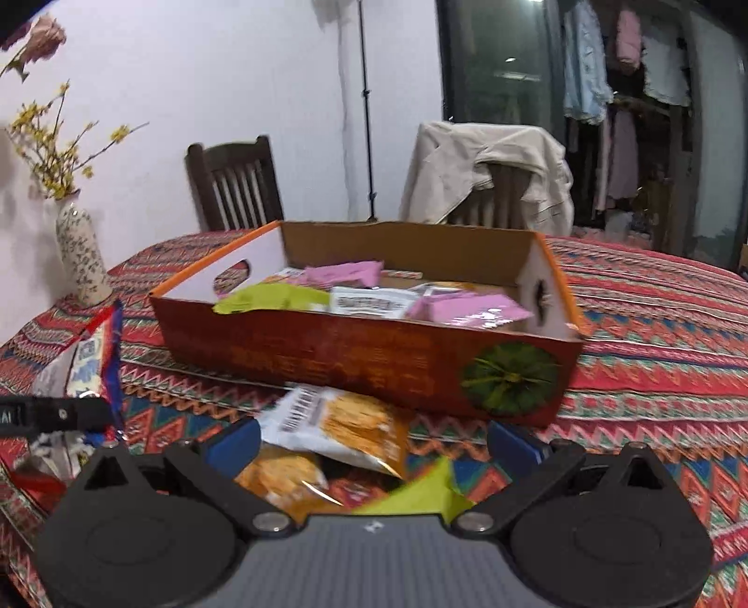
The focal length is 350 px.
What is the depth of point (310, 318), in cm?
20.7
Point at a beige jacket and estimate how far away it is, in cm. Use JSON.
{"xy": [450, 155], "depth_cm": 100.5}
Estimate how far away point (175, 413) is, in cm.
23.3
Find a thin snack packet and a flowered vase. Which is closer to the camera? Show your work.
Thin snack packet: pixel (354, 429), depth ≈ 18.9 cm
Flowered vase: pixel (82, 275), depth ≈ 40.4 cm
Compare the depths: 18.9 < 40.4
Closer: thin snack packet
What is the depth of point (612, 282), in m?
0.398
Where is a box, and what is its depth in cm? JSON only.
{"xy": [515, 376], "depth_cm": 18.8}
